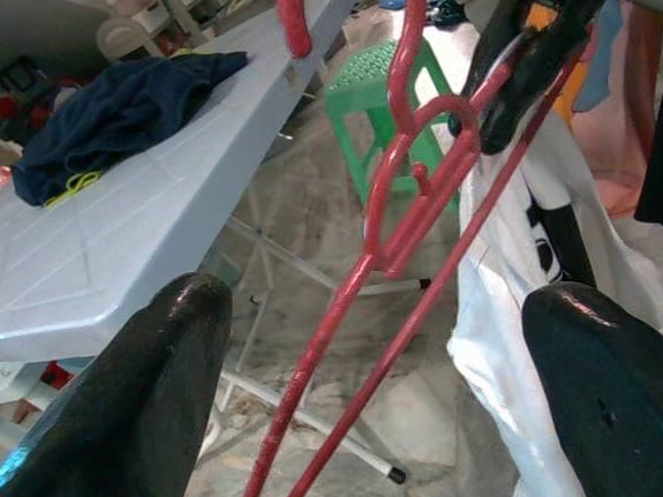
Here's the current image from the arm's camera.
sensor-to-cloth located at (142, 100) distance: 61.6 centimeters.
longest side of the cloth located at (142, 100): 34.2 centimeters.
